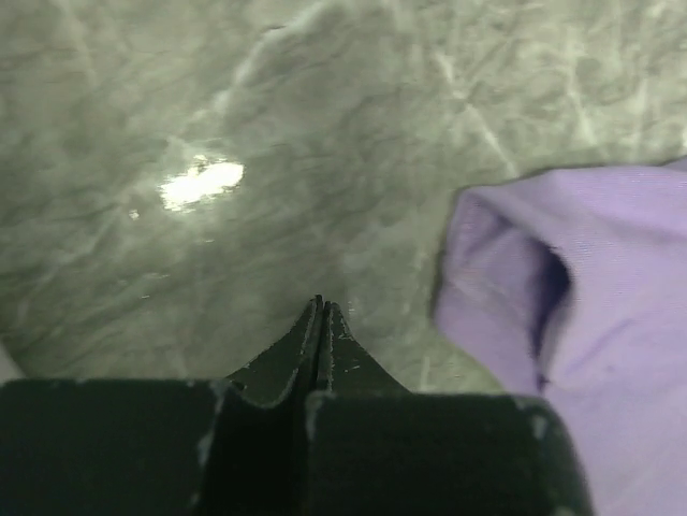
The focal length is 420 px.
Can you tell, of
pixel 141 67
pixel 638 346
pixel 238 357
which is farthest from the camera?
pixel 638 346

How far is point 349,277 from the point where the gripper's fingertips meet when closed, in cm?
1.5

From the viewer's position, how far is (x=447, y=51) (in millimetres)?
138

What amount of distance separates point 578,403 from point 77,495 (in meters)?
0.203

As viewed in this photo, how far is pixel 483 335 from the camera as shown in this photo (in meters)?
0.166

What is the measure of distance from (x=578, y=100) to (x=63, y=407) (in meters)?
0.172

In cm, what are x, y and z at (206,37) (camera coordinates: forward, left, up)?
(12.7, 4.1, 6.8)

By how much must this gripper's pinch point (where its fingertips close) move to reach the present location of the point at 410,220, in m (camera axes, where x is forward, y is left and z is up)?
(0.002, -0.030, 0.032)

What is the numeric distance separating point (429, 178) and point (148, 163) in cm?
9.4

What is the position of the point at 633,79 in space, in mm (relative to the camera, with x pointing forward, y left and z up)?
(150, -106, 66)

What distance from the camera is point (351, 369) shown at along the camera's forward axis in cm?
8.6

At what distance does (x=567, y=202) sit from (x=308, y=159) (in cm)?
9.7

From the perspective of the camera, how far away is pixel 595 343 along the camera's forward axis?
172 millimetres

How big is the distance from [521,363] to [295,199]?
0.113 metres

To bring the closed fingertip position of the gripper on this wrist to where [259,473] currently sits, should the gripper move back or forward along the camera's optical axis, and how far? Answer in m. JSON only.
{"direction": "back", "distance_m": 0.096}

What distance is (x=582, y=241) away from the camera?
15.4 centimetres

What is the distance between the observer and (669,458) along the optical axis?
0.660 feet

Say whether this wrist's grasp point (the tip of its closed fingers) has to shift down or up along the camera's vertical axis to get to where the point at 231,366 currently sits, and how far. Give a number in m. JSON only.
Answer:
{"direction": "down", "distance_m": 0.021}

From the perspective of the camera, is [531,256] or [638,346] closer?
[531,256]

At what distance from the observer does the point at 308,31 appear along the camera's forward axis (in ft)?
0.429

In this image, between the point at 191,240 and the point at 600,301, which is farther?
the point at 600,301

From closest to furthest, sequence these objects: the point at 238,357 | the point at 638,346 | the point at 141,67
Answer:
the point at 141,67 → the point at 238,357 → the point at 638,346

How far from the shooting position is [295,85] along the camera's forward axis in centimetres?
13.4

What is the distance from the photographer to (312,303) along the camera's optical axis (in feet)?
0.462

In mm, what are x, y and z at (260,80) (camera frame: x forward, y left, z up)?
(132, 26, 57)

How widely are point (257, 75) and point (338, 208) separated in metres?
0.049

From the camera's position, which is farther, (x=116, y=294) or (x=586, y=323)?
(x=586, y=323)
